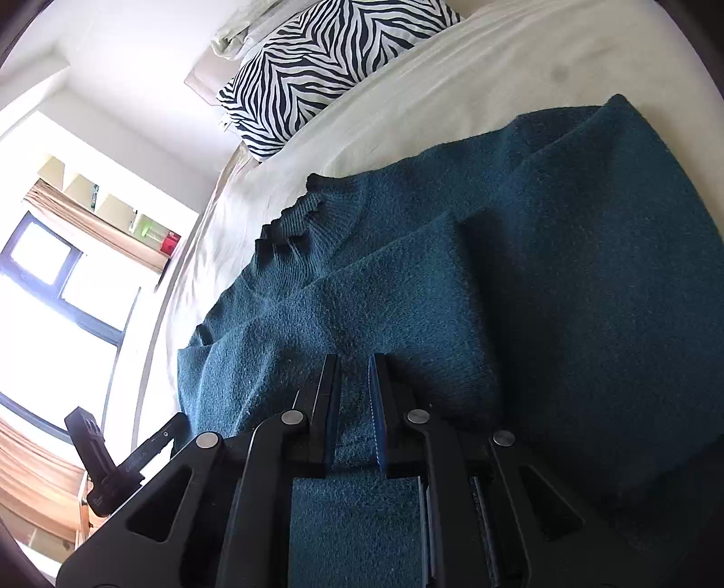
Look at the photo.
- sweater position in the image: (566, 253)
- deeper of the point at (254, 399) and the point at (554, 231): The point at (254, 399).
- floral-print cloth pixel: No floral-print cloth visible.
